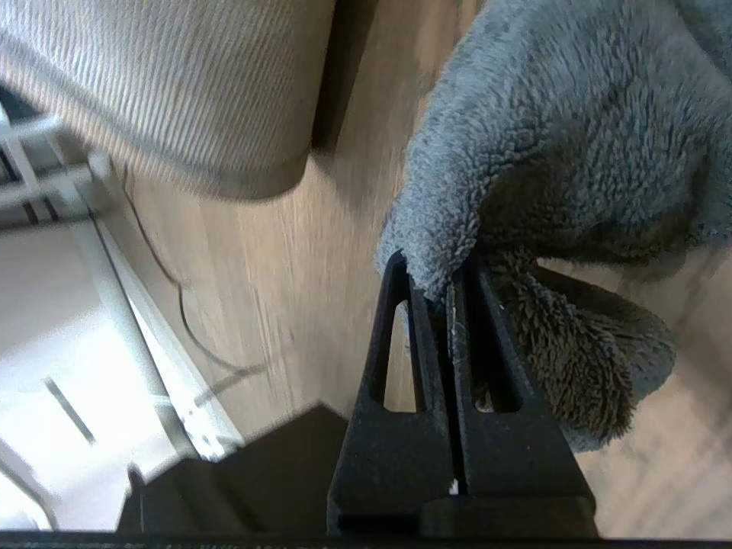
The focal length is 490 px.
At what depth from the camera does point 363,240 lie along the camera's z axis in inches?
14.54

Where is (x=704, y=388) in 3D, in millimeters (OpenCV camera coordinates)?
(139, 47, 192)

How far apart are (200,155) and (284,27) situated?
8.2 cm

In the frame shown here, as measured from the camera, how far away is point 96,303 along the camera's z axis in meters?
1.91

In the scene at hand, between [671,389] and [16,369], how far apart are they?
2192 millimetres

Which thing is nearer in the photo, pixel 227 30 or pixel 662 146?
pixel 662 146

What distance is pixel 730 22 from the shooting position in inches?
5.29

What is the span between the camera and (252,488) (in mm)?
395

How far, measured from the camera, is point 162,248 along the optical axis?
1055 millimetres

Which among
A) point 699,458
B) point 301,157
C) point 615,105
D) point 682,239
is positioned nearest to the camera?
point 615,105

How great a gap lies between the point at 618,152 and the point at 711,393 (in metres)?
0.13

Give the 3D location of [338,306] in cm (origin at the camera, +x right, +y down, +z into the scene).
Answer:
(-2.5, 3.1, 45.7)

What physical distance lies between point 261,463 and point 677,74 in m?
0.41

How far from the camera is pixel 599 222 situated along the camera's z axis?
13.5cm

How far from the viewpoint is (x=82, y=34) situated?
0.21 meters

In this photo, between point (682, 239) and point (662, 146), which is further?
point (682, 239)

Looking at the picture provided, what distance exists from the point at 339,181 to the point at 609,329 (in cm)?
26.2

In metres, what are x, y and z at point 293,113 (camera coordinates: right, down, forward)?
(-0.041, -0.091, 0.284)

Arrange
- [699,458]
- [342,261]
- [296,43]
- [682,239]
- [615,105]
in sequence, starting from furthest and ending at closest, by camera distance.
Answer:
[342,261]
[296,43]
[699,458]
[682,239]
[615,105]

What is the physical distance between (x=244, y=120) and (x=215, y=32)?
5.1cm

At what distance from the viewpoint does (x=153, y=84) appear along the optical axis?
0.767ft

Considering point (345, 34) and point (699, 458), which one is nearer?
point (699, 458)

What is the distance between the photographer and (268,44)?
23.6 centimetres
